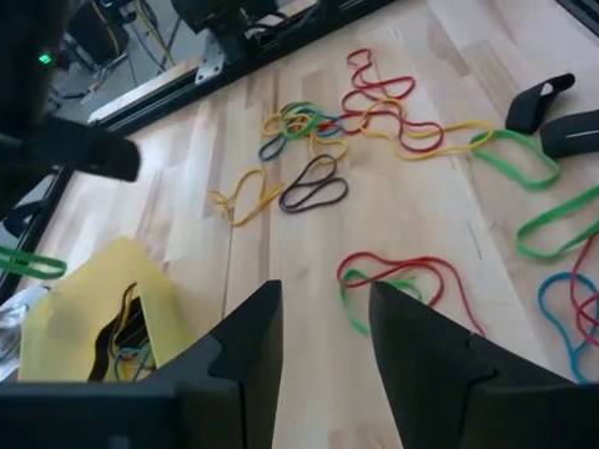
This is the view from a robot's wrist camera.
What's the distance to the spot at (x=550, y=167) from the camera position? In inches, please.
11.5 in
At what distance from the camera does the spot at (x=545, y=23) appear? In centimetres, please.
38.4 cm
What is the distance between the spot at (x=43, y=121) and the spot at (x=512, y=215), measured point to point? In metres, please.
0.304 m
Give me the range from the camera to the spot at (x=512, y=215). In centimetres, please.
28.4 cm
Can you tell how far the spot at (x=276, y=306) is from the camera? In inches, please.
3.5 in
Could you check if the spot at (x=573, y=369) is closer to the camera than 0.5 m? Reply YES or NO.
YES
